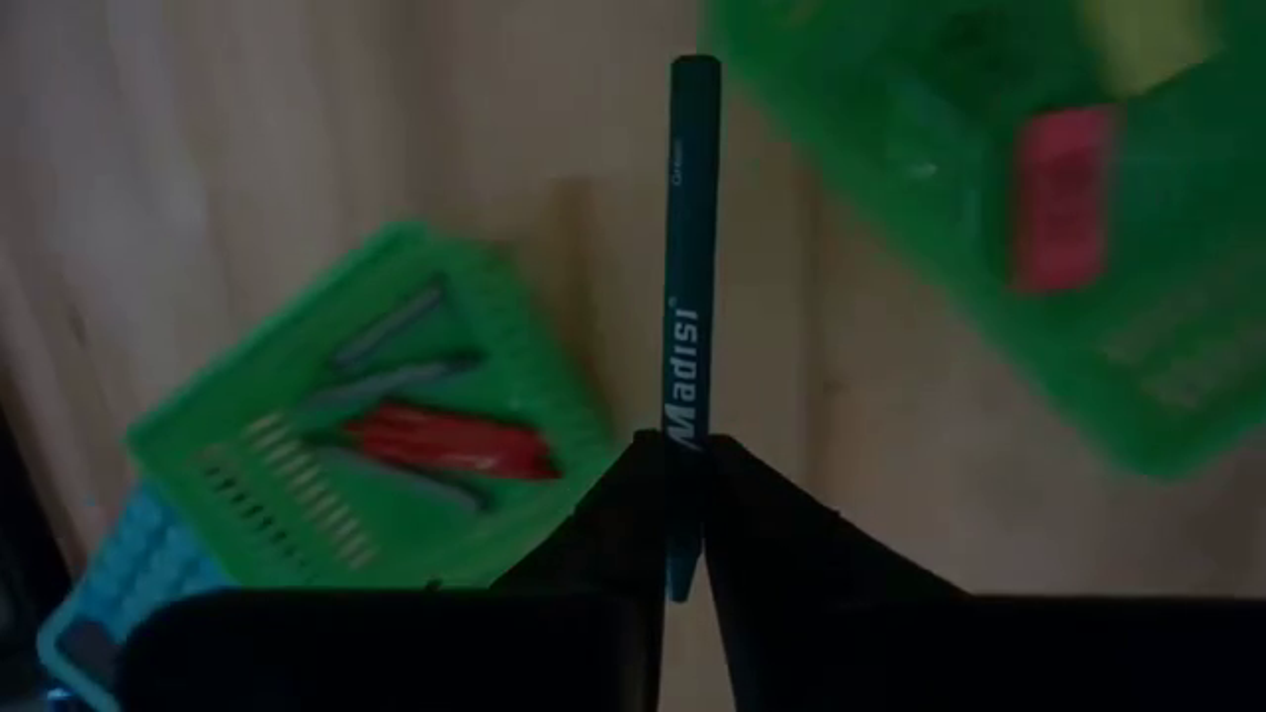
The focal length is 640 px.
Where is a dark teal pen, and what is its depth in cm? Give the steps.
Location: (697, 70)
Endpoints: (679, 600), (697, 56)
Apparent size = sqrt((697 - 679)**2 + (600 - 56)**2) = 544 px
Real size ~ 8.1 cm
Distance from the camera = focal length * real size / apparent size = 640 * 8.1 / 544 = 9.5 cm
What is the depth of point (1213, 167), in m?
0.17
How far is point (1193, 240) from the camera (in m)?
0.18
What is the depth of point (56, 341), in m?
0.30
